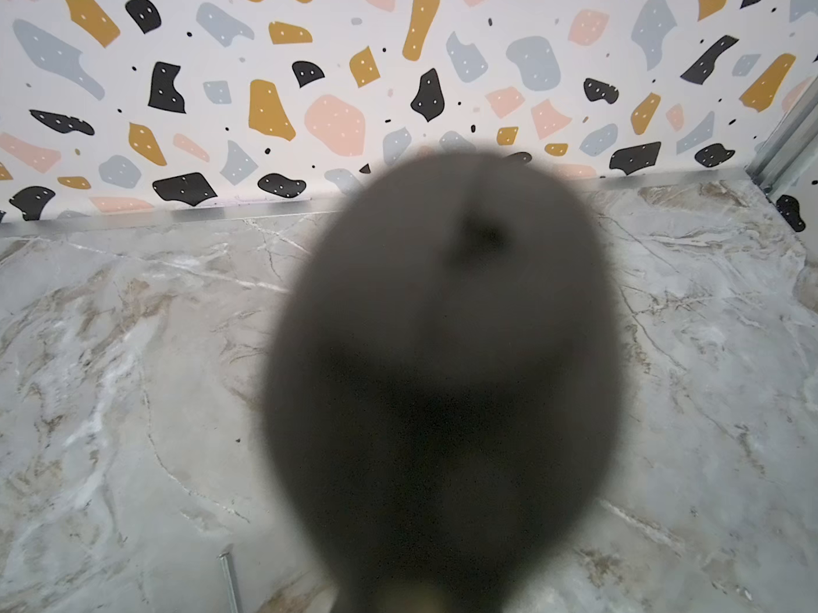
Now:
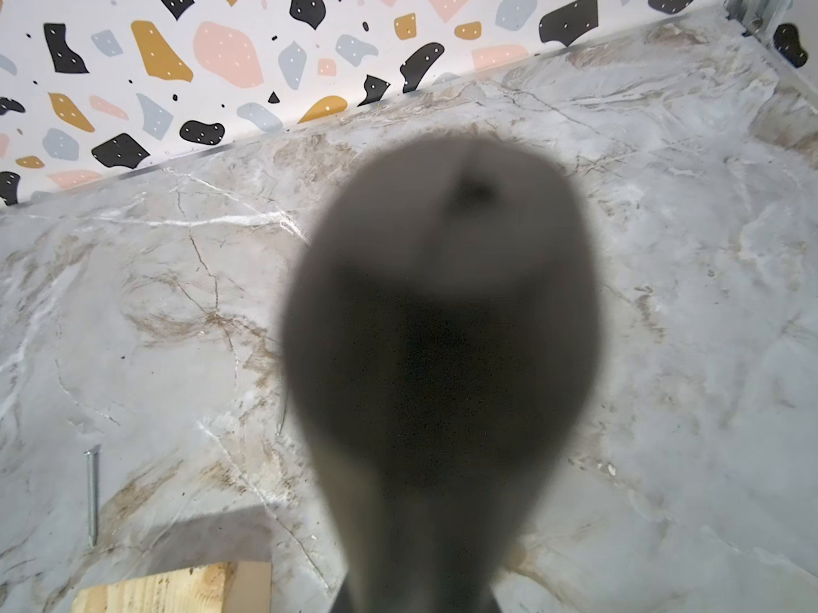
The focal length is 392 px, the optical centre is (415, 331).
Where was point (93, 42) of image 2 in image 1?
[203, 88]
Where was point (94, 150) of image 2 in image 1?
[156, 183]
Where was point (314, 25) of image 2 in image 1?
[428, 118]
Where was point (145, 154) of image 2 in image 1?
[212, 194]
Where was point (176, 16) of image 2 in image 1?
[301, 84]
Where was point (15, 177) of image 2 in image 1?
[49, 193]
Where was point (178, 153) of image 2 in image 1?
[249, 199]
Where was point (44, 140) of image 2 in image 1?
[102, 164]
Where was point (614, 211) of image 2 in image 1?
[704, 349]
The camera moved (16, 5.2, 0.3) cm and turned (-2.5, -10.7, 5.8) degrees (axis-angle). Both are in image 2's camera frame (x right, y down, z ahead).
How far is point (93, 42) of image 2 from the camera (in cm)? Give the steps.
In image 1: (203, 88)
Lens distortion: small, but non-square pixels can throw off triangulation
Estimated depth ≈ 36.4 cm
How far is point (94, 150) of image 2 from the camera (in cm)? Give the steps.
In image 1: (156, 183)
Lens distortion: small, but non-square pixels can throw off triangulation
Estimated depth ≈ 44.4 cm
